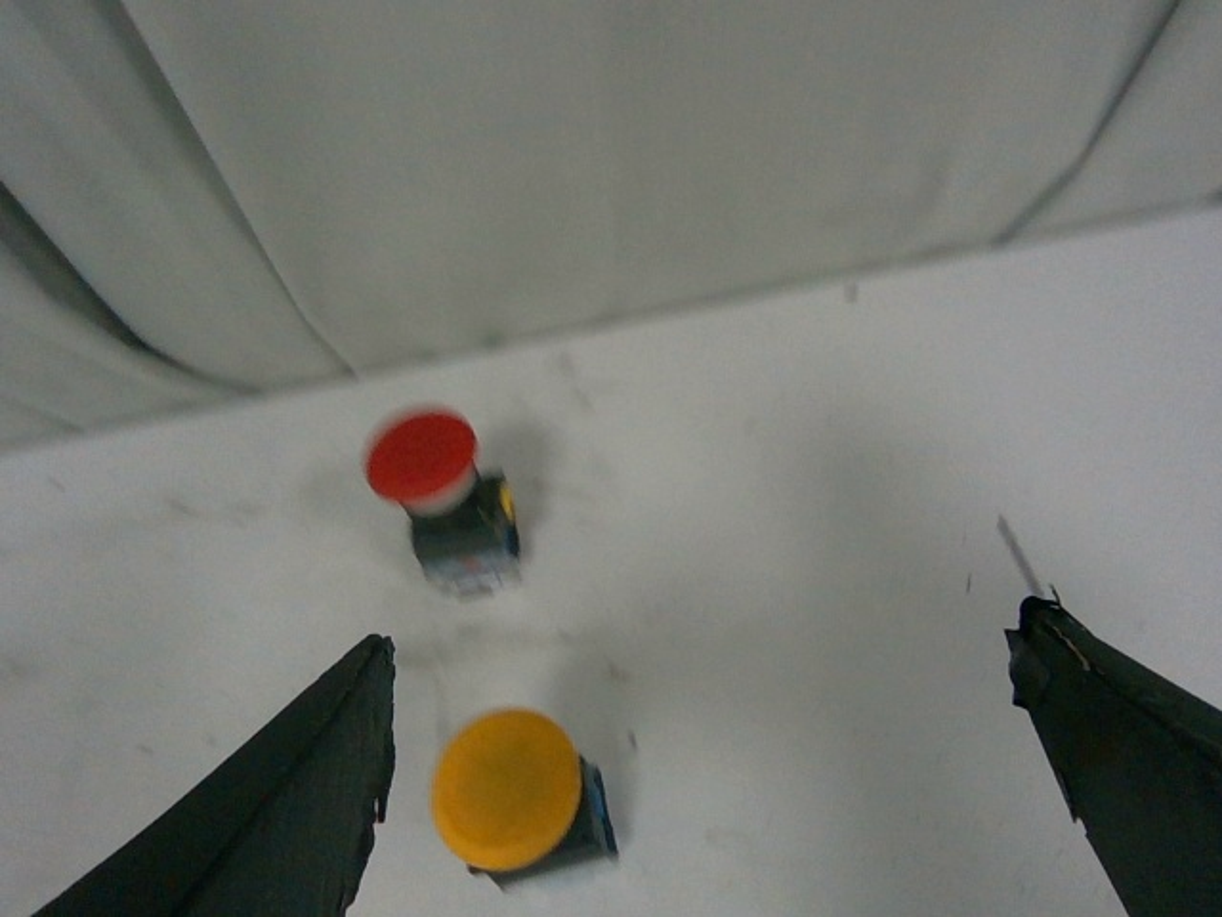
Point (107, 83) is 0.159 m above the work surface.
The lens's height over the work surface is 0.264 m.
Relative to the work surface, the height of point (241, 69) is 0.156 m.
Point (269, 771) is 0.191 m above the work surface.
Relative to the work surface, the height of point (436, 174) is 0.102 m.
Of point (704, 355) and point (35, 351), point (704, 355) is lower.
